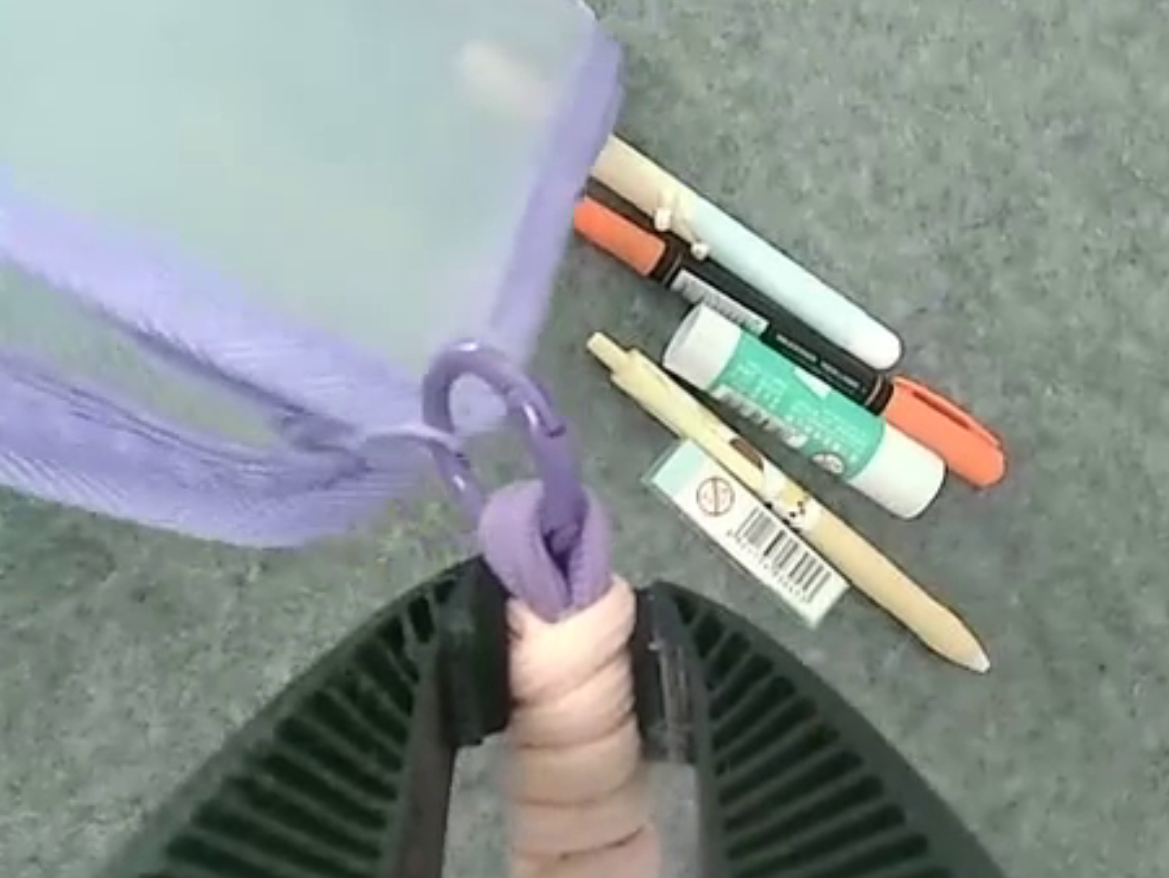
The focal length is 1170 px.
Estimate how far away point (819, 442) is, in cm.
31.0
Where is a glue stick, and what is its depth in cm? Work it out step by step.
Pixel: (804, 416)
Edge pixels: (675, 332), (936, 497)
Span in the image = sqrt((936 - 675)^2 + (497 - 332)^2) = 309 px
Physical span: about 8.4 cm
Depth = focal length * physical span / span in the image = 1170 * 8.4 / 309 = 31.8 cm
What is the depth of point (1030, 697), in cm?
34.0
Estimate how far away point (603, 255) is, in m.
0.316
